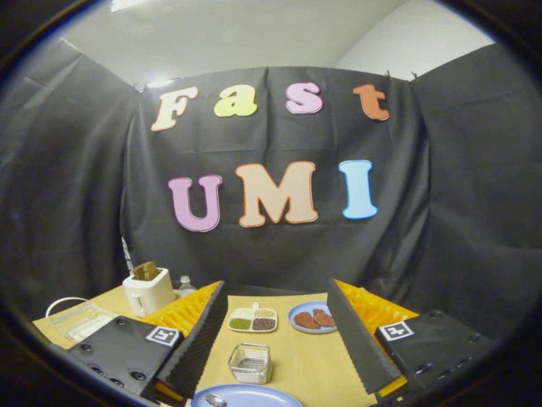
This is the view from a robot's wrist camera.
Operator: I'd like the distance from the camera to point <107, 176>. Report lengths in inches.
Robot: The camera is 34.6 inches from point <107, 176>.
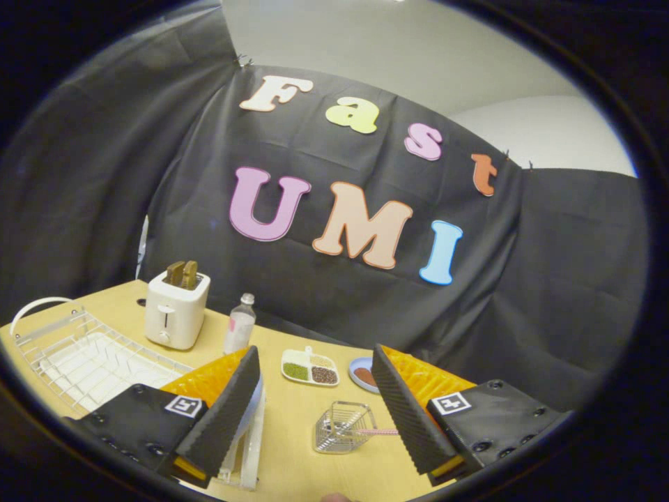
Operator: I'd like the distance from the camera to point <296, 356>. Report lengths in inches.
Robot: The camera is 23.1 inches from point <296, 356>.
